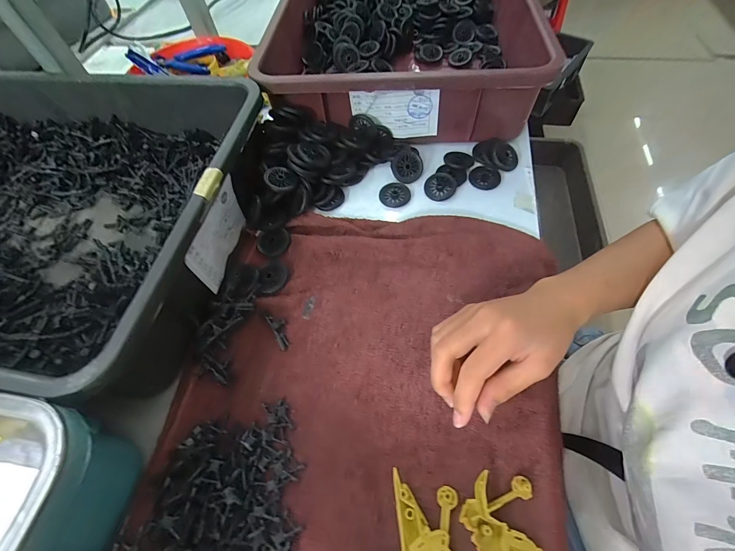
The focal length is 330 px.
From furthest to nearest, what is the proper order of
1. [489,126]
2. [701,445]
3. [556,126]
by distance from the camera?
[556,126] > [489,126] > [701,445]

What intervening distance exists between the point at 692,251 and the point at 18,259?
2.178 ft

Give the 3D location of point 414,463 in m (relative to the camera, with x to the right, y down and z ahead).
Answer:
(0.037, 0.149, 0.263)

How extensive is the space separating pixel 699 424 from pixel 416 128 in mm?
384

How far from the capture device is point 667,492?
0.201 m

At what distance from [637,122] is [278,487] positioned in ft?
7.365

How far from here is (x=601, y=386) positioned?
0.355 m

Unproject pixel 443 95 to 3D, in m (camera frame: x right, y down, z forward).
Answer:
(0.087, -0.205, 0.378)

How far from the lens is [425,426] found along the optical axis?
0.277 metres

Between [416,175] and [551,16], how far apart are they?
1829mm

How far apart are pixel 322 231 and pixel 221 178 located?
0.117 meters

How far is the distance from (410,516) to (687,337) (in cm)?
22.7

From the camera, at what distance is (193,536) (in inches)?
9.18

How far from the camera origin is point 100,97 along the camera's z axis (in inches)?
17.03

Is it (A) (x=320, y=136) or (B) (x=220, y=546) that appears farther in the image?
(A) (x=320, y=136)

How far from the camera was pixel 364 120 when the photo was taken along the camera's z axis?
1.363 ft

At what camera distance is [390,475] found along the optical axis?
10.20 inches

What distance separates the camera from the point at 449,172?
1.355 feet

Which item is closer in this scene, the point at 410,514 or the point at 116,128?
the point at 410,514

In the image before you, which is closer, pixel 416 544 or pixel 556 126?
pixel 416 544

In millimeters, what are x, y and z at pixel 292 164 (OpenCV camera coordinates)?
(-84, -125, 374)

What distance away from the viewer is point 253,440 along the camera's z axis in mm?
271

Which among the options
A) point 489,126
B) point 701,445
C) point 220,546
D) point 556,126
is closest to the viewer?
point 701,445
